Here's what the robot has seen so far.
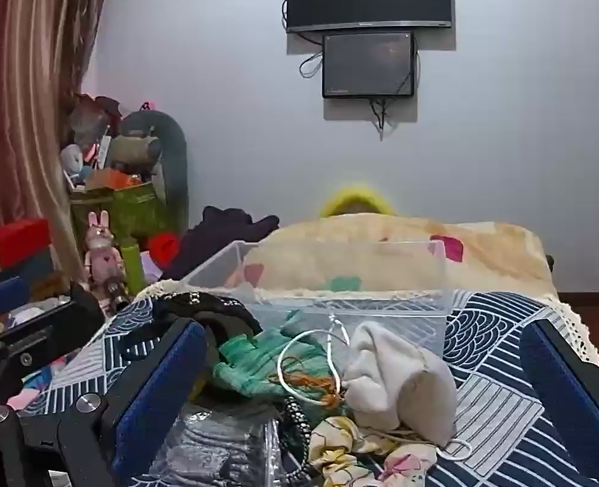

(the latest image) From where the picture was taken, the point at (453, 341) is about 0.32 metres away.
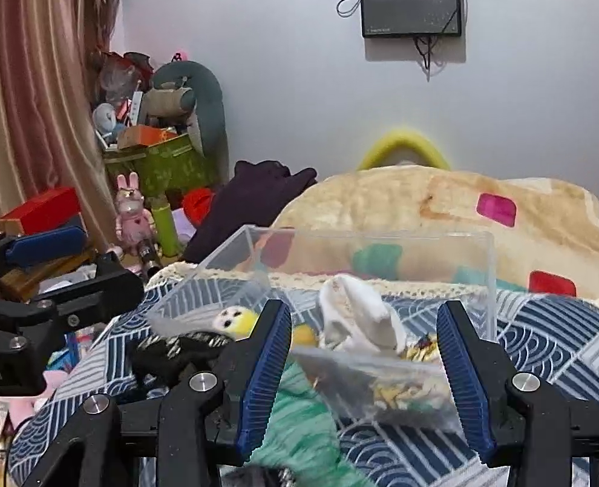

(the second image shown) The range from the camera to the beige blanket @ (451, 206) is 0.70 metres.
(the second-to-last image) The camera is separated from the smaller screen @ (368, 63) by 1.40 metres.
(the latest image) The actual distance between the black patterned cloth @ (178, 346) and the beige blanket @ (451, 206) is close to 0.63 metres.
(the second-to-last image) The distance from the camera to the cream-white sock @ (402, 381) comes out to 0.21 metres.
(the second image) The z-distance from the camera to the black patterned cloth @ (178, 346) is 0.21 metres.
